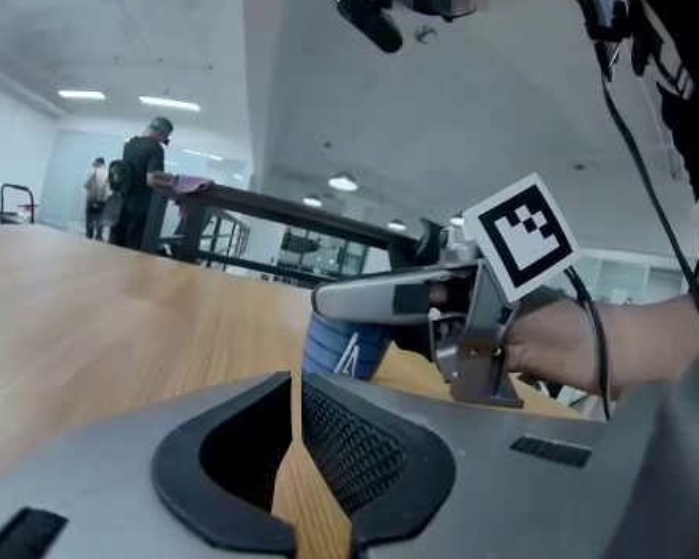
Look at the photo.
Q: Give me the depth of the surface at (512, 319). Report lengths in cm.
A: 15 centimeters
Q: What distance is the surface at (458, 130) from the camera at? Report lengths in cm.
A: 353 centimeters
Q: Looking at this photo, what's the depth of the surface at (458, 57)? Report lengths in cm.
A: 212 centimeters
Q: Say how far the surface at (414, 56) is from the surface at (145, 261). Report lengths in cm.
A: 348 centimeters
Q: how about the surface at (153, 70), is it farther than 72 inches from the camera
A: yes
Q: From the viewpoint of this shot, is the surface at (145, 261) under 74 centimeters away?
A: yes
